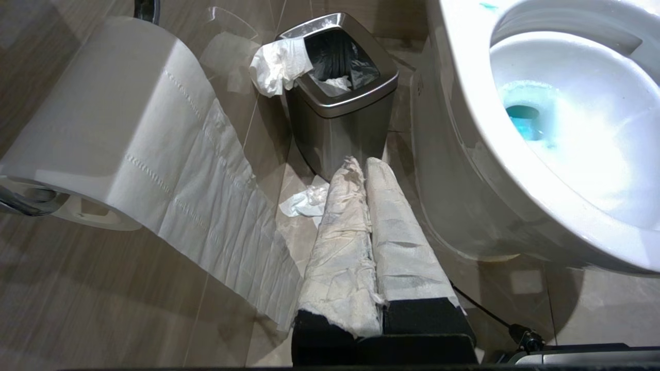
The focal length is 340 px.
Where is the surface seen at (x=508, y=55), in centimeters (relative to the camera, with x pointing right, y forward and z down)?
(30.1, 56.4, -22.7)

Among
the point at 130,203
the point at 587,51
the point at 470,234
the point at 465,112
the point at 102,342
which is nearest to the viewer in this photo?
the point at 130,203

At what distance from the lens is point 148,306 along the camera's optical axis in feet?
1.094

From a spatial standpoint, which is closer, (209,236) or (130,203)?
(130,203)

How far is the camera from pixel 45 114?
0.156 meters

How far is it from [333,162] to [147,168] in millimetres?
588

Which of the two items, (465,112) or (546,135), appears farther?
(546,135)

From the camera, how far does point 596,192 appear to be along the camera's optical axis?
1.614ft

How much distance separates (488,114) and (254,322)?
1.904 feet

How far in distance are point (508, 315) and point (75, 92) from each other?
0.809 m

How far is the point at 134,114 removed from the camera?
0.167 metres

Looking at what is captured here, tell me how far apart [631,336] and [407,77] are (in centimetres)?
84.8

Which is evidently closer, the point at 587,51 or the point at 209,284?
the point at 209,284

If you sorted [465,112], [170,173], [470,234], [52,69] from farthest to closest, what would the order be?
[470,234]
[465,112]
[52,69]
[170,173]

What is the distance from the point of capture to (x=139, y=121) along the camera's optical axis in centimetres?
16.7

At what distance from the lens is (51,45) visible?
22.2 cm

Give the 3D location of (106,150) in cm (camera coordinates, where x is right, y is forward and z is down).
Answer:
(-10.5, 15.5, -1.8)

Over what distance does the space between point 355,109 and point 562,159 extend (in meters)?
0.364

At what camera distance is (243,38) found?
0.528 metres

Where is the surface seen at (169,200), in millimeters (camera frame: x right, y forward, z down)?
(-93, 191, 7)

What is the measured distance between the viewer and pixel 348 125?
637 millimetres

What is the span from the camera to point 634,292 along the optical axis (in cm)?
71.3

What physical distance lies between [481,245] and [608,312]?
0.979 ft
